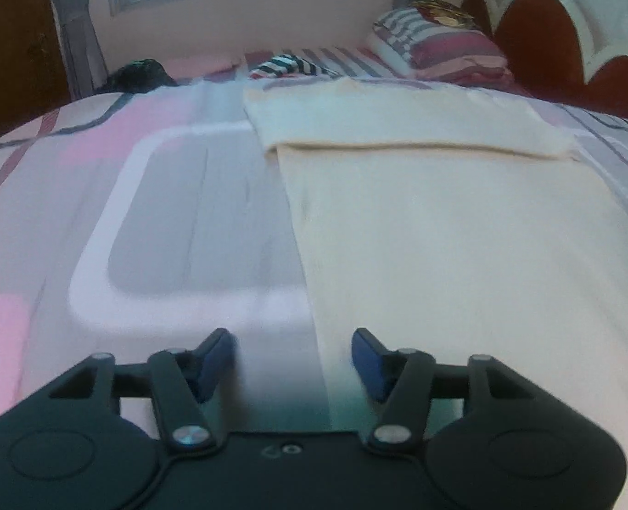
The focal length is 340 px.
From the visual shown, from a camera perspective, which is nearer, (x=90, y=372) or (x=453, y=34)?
(x=90, y=372)

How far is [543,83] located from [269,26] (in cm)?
144.9

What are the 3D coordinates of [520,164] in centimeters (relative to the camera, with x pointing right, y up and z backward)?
(21.8, 9.4, -30.5)

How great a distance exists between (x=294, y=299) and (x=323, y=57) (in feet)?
5.555

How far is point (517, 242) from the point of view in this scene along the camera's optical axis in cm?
22.1

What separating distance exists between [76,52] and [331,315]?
1.962m

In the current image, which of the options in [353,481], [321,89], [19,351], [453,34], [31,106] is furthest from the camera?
[31,106]

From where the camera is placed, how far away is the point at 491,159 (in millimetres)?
303

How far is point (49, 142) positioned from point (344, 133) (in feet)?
1.183

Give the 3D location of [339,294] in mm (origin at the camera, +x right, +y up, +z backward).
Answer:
(14, -21, -186)

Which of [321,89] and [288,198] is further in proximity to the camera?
[321,89]

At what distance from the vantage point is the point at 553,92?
3.820ft

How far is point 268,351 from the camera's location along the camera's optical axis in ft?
0.525

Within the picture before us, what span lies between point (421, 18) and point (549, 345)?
5.531ft

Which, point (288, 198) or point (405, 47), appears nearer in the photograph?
point (288, 198)

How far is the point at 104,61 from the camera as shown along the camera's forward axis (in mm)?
1430

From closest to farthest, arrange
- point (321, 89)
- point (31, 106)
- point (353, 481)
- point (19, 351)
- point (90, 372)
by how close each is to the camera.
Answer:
point (353, 481), point (90, 372), point (19, 351), point (321, 89), point (31, 106)

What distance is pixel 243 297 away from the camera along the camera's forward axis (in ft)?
0.597

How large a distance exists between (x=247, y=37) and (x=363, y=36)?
26.31 inches

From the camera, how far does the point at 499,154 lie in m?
0.312

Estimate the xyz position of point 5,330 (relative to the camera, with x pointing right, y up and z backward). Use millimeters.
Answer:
(-193, -48, -146)

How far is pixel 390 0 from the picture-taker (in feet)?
5.121

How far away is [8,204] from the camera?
0.755 ft
